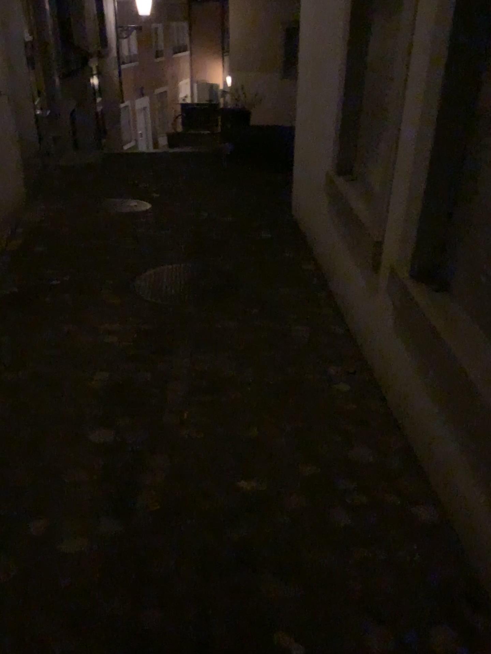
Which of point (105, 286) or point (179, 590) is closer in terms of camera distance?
point (179, 590)

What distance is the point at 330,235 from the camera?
134 inches

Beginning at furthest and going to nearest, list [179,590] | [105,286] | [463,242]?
1. [105,286]
2. [463,242]
3. [179,590]

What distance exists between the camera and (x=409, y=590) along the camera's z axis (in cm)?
149

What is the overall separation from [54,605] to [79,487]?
0.45 m

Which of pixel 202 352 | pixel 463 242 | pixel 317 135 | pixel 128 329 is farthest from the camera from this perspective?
pixel 317 135

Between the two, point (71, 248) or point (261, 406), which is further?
point (71, 248)

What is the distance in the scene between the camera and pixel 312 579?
1.52 m

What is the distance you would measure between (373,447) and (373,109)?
1704 millimetres

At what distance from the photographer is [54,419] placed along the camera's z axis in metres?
2.22

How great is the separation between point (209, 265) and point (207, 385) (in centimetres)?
162

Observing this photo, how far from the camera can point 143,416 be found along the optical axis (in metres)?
2.25

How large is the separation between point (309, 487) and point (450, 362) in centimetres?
64

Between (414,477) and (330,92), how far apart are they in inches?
94.4

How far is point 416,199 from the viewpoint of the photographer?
1.92m

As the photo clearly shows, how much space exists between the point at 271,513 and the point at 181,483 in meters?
0.34

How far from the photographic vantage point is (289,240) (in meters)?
4.52

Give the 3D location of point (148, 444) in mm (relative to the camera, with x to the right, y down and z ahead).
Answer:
(-368, 477, 2086)

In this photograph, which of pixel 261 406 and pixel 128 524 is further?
pixel 261 406

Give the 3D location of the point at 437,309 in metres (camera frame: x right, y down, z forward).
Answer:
(0.64, -0.04, 1.81)

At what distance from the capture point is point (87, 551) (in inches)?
63.7

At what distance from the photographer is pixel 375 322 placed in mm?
2465

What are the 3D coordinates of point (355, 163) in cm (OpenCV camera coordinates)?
(63, -88, 307)
